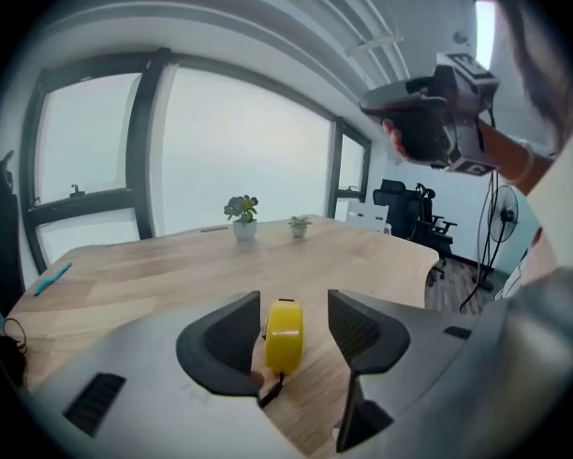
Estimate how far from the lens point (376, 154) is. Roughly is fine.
I'd say 69 inches.
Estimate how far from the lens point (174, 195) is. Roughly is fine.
I'd say 29 inches.
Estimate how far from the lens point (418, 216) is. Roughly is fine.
I'd say 57 inches.
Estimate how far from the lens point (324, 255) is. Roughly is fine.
I'd say 16 inches.
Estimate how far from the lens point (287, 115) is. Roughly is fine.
I'd say 40 inches.
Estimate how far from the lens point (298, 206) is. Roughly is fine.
I'd say 54 inches.
